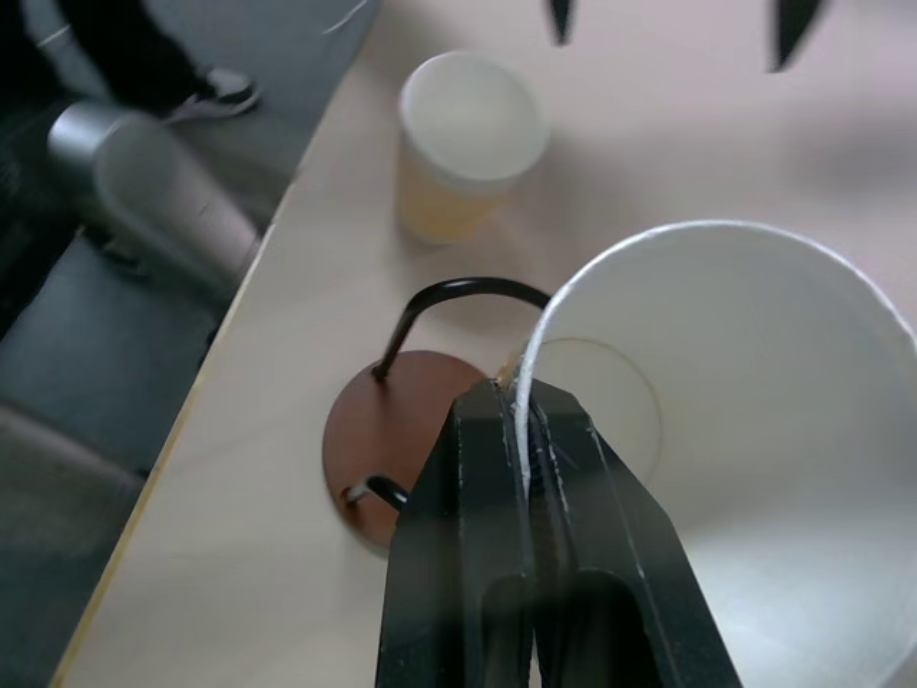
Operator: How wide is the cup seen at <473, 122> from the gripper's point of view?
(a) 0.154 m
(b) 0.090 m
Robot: b
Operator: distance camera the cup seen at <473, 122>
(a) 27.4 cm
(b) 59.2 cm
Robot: a
